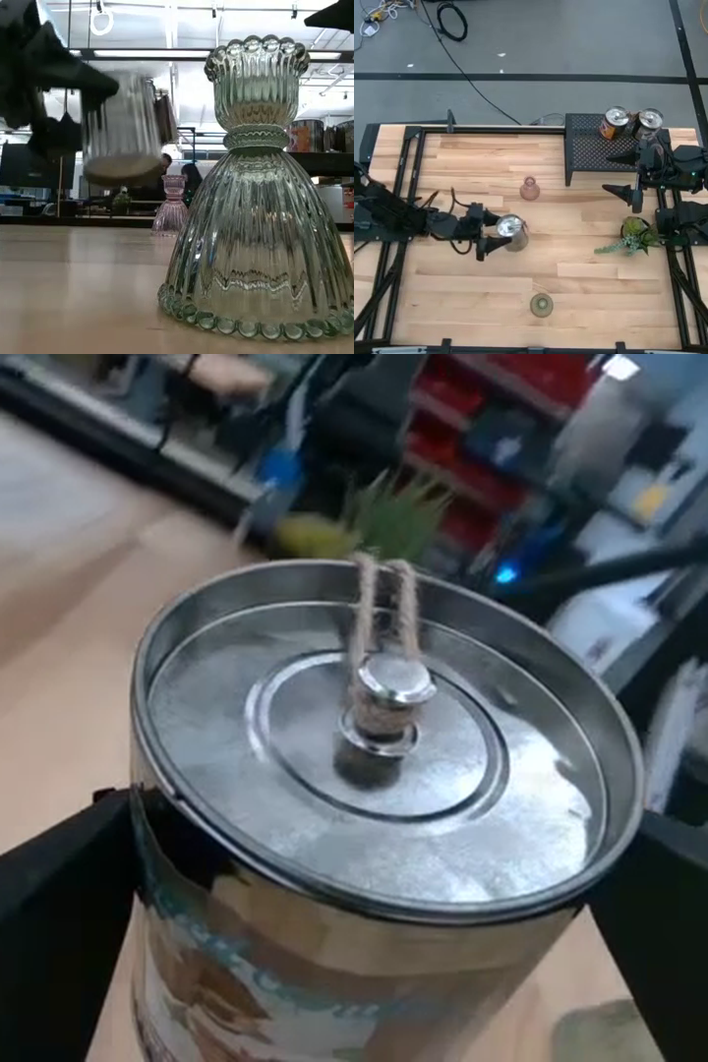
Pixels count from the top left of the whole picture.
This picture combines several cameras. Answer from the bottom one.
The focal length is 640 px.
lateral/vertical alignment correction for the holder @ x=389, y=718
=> right by 0.1 cm, then up by 2.5 cm
